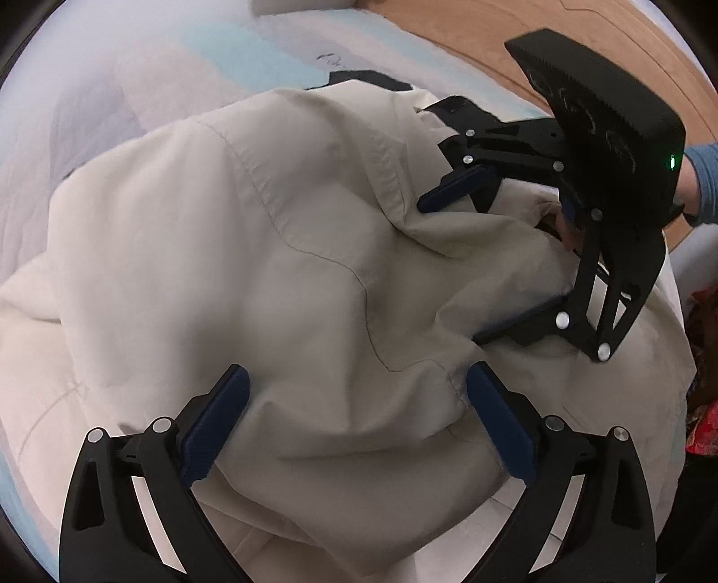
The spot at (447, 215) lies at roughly 13.7 cm from the camera.
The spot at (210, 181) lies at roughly 11.3 cm from the camera.
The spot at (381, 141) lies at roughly 13.8 cm from the camera.
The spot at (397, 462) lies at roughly 11.3 cm from the camera.
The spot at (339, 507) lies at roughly 9.9 cm from the camera.
